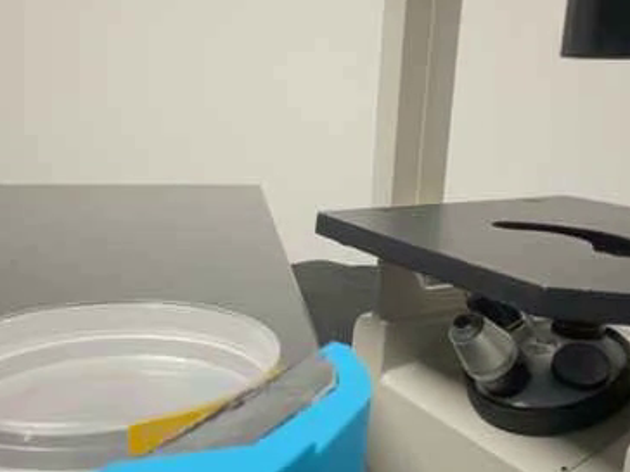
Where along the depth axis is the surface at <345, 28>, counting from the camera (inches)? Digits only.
38.5
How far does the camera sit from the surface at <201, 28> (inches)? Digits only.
37.6
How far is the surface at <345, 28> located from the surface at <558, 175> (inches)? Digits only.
13.1
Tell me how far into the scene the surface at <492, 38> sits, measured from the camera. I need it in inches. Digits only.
37.5
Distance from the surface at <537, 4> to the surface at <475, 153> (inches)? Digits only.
7.4
